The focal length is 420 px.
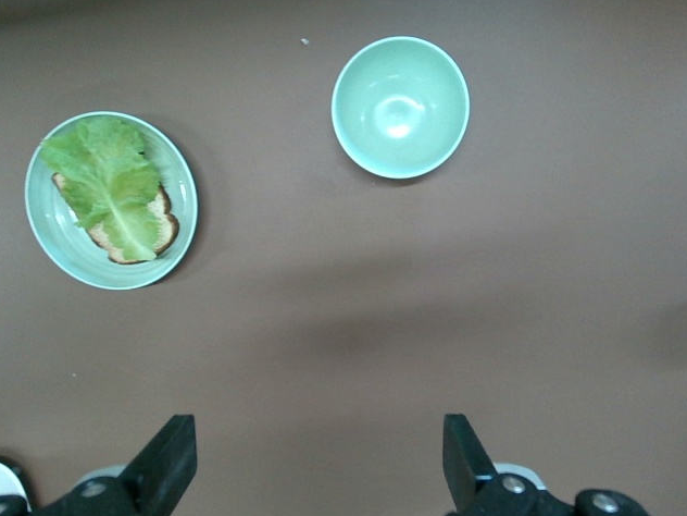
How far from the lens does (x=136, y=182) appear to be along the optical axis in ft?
1.534

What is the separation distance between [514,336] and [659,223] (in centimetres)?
20.2

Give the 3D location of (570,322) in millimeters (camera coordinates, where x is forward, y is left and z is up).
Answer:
(484, -264, -75)

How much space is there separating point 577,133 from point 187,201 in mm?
442

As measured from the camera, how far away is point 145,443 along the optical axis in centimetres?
54.1

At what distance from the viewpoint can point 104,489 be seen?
0.340 ft

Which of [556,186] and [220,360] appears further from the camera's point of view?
[220,360]

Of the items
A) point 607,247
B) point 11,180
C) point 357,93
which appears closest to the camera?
point 357,93

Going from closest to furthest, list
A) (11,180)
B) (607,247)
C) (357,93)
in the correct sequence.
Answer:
(357,93), (607,247), (11,180)

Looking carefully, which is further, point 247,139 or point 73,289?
point 73,289

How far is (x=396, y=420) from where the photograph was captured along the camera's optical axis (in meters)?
0.514

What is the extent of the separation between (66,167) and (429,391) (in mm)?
483

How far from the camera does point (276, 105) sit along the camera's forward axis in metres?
0.473

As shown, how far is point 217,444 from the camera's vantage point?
1.752 feet

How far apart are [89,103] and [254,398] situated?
1.308ft

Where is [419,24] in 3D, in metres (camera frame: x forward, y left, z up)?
(0.453, -0.081, 0.251)

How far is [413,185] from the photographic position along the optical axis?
1.560 ft

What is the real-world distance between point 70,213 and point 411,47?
429 mm

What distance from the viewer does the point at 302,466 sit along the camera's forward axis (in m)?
0.530

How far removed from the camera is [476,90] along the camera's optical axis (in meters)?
0.457

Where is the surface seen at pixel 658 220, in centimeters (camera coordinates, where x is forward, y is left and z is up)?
(46.3, -35.1, 4.2)

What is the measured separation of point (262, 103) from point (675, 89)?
0.444 meters

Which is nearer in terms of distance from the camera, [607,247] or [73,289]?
[607,247]
